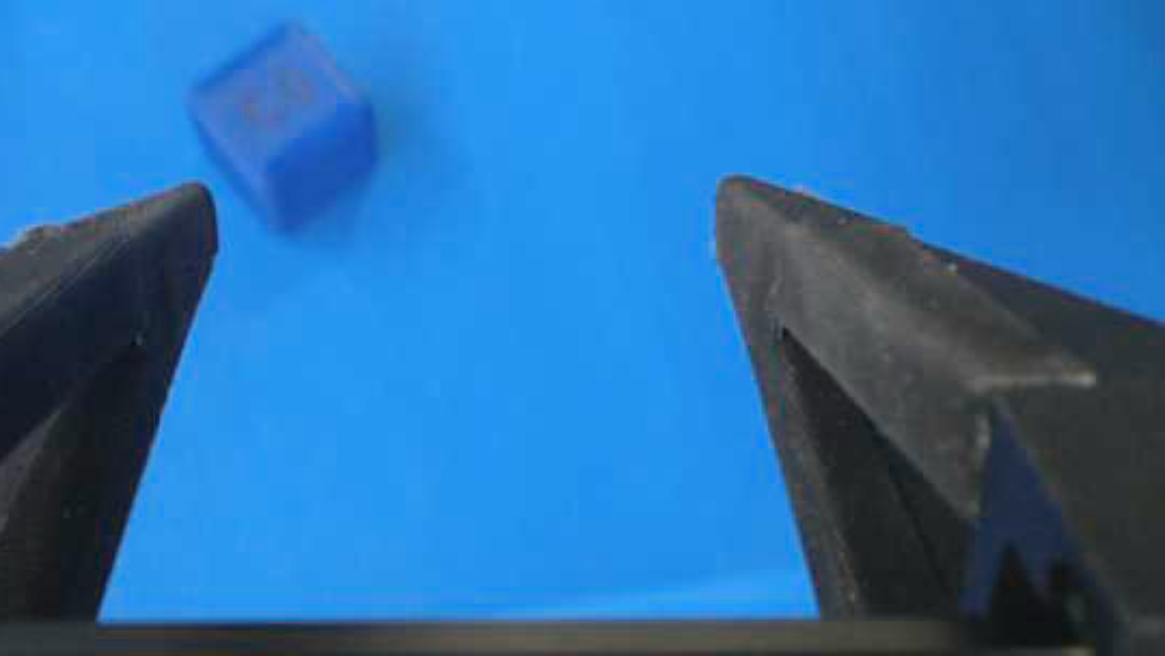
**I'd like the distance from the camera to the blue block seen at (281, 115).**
39.6 cm

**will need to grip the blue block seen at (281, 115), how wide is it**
4.3 cm

